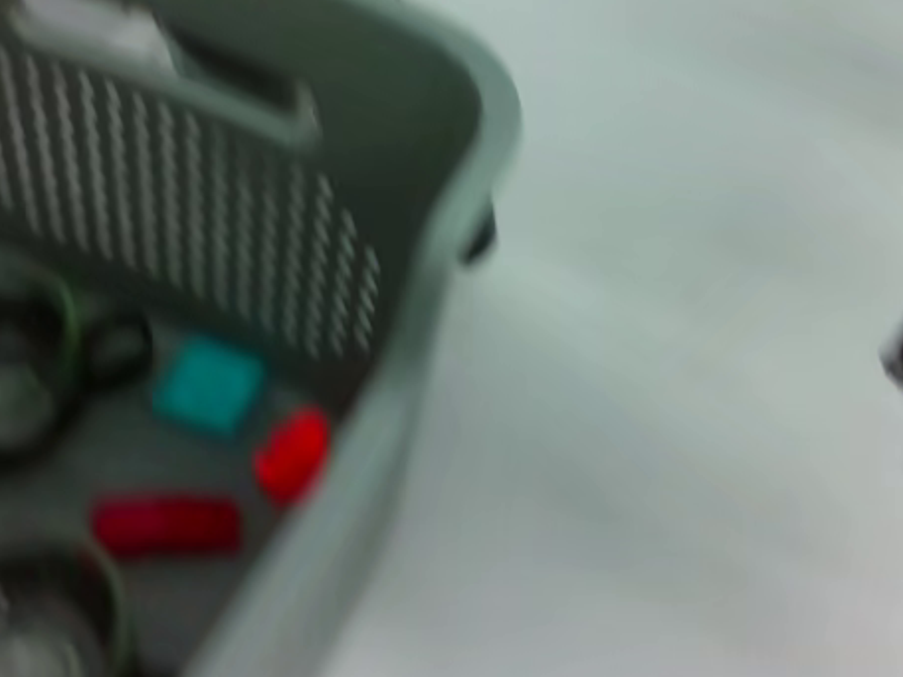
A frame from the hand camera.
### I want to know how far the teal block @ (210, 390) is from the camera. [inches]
about 17.2 inches

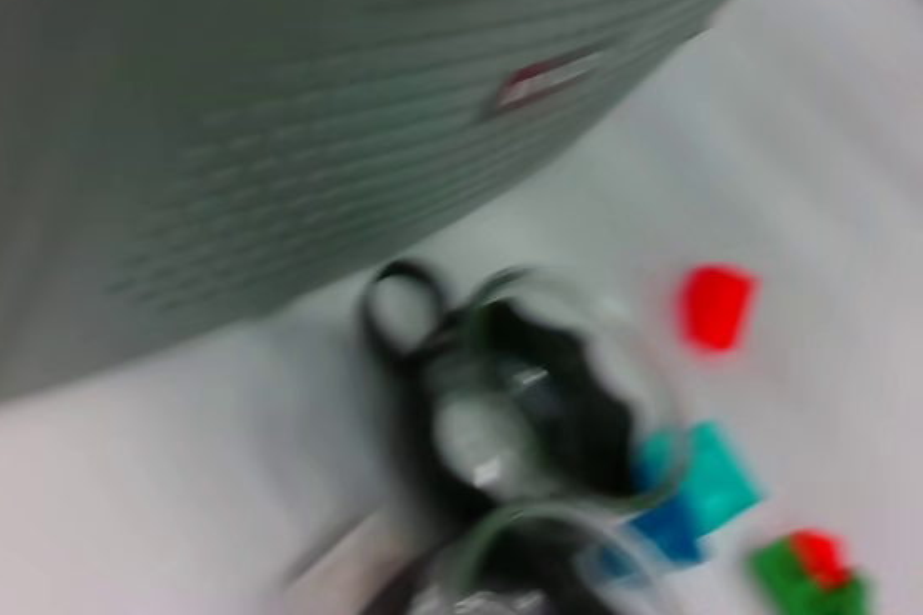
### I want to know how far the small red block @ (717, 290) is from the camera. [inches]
about 15.7 inches

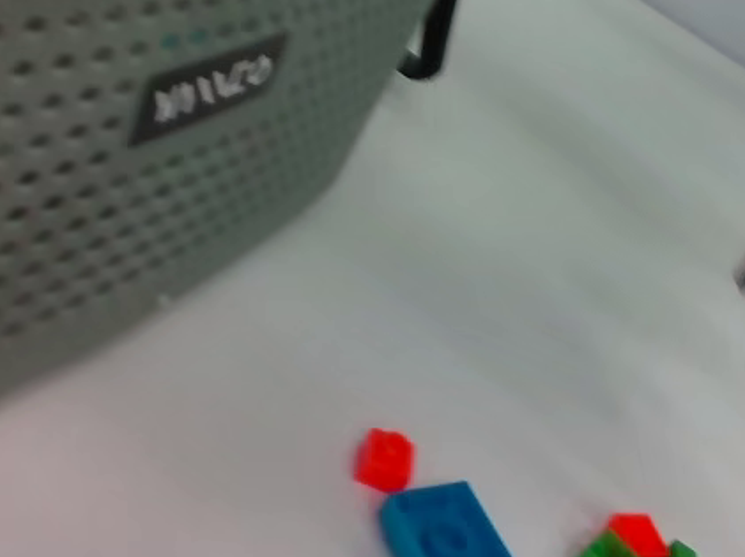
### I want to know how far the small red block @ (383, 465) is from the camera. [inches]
about 13.0 inches

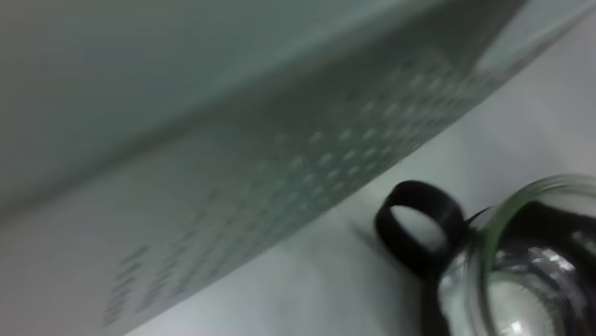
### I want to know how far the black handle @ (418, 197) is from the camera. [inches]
about 8.6 inches

